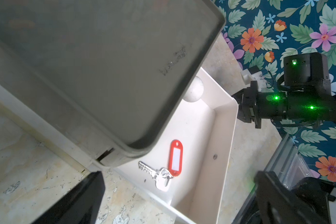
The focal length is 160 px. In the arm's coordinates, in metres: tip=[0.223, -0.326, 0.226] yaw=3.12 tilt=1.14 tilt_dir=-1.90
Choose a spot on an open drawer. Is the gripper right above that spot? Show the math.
Open drawer: pixel (209, 123)
Spot straight below the gripper: (180, 180)
Error right in the picture ≈ 0.144 m
Error up in the picture ≈ 0.107 m
Picture right, in the arm's axes = (cos(yaw), sin(yaw)) = (cos(3.12), sin(3.12)) = (-1.000, 0.022)
Picture up, in the arm's axes = (-sin(yaw), cos(yaw)) = (-0.022, -1.000)
Move = error right × picture right + error up × picture up = 0.144 × (-1.000, 0.022) + 0.107 × (-0.022, -1.000) = (-0.146, -0.104) m
New position = tip + move = (0.223, -0.326) + (-0.146, -0.104) = (0.077, -0.430) m
Distance to move = √((-0.146)² + (-0.104)²) = 0.179 m
Lined up (within 0.02 m)? 0.179 ≥ 0.02, so no
